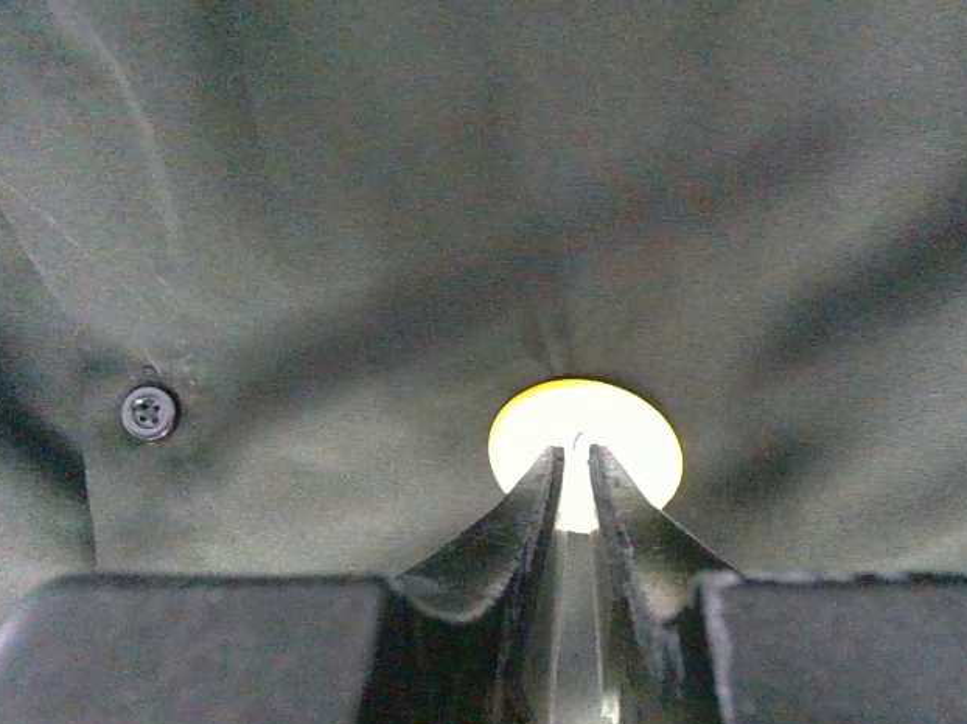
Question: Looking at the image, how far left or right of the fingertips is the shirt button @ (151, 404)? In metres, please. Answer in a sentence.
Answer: The lateral move that lines the hand up with the shirt button @ (151, 404) is 0.100 metres to the left.

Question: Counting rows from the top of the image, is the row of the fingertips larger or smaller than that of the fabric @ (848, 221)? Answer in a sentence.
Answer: The row number is larger for the fingertips.

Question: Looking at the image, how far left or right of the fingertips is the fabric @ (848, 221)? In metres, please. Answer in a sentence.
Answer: The lateral move that lines the hand up with the fabric @ (848, 221) is 0.046 metres to the right.

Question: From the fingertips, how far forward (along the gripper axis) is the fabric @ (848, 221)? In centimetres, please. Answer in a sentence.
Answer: Depth-wise, along the approach, the fabric @ (848, 221) lies in front of the fingers by 1.2 centimetres.

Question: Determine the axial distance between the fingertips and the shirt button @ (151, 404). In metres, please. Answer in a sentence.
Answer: The axial distance from the jaws to the shirt button @ (151, 404) is 0.014 metres.

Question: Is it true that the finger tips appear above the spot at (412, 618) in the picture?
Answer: Yes.

